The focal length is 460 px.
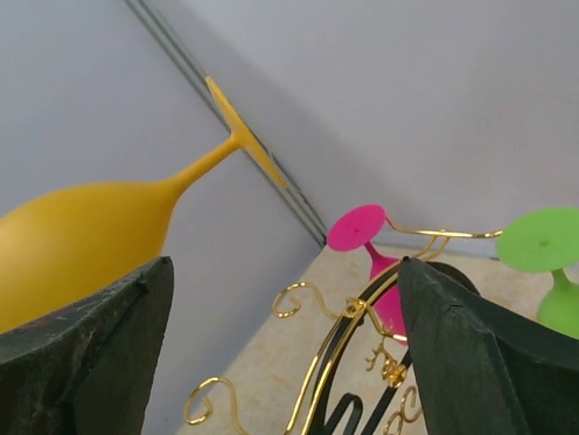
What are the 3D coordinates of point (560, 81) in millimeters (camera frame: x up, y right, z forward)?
(144, 288, 471)

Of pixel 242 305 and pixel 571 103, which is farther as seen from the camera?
pixel 242 305

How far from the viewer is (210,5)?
760mm

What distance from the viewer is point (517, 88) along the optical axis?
1.672 ft

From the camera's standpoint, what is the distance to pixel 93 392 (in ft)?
0.29

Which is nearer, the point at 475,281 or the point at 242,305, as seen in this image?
the point at 475,281

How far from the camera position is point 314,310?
897 mm

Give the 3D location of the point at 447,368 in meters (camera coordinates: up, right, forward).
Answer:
(-0.034, 0.036, 0.104)

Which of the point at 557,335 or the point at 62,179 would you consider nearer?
the point at 557,335

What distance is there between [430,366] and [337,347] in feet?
0.81

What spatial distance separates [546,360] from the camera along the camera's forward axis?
0.07 metres

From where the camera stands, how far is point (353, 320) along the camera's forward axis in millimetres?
366

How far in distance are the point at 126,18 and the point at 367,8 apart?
51.2cm

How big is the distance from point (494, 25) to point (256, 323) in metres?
0.77

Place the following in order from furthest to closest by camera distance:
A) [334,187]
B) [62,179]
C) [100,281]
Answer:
[334,187], [62,179], [100,281]

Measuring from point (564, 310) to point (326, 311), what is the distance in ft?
1.64

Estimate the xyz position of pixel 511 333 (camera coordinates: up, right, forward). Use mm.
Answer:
(-22, 41, 84)

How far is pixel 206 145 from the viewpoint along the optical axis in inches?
37.52

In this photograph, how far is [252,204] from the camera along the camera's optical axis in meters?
1.02

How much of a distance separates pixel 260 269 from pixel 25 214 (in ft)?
2.66

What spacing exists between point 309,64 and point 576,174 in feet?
1.33

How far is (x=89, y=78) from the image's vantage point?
824 mm

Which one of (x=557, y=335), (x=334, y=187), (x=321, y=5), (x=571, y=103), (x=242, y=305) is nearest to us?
(x=557, y=335)
